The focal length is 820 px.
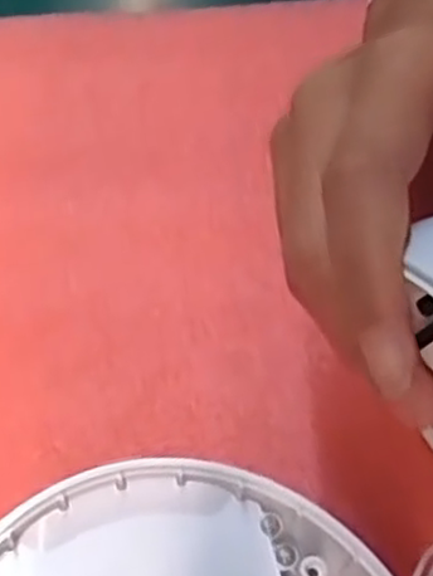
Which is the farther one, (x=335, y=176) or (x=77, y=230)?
(x=77, y=230)

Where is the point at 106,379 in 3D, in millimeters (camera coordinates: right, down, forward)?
(-40, 32, 300)

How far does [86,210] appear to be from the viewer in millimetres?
331

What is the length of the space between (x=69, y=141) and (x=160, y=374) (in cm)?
11.3

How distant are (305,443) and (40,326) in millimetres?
102

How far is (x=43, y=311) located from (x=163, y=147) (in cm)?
9.0

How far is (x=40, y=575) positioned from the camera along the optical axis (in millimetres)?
202

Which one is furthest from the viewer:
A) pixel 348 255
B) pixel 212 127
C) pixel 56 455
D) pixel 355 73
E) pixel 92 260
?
pixel 212 127

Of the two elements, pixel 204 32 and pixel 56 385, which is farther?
pixel 204 32

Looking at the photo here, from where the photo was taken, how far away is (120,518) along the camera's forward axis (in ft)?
0.69

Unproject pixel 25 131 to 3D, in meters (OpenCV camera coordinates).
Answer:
(-0.084, -0.069, 0.351)

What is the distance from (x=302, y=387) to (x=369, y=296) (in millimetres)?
137

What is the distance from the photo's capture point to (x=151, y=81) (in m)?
0.36

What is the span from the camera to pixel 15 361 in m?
0.30

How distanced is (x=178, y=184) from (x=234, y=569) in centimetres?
17.2

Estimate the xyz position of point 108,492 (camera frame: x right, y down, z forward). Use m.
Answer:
(-0.027, 0.049, 0.209)

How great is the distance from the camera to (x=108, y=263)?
12.60 inches

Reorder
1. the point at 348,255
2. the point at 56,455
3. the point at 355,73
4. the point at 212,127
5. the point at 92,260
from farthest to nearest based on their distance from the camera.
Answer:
1. the point at 212,127
2. the point at 92,260
3. the point at 56,455
4. the point at 355,73
5. the point at 348,255

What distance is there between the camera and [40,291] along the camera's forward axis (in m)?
0.31

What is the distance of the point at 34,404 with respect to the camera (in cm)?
29.5

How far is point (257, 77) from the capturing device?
0.37 metres

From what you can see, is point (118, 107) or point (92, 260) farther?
point (118, 107)

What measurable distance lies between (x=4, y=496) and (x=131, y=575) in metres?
0.10
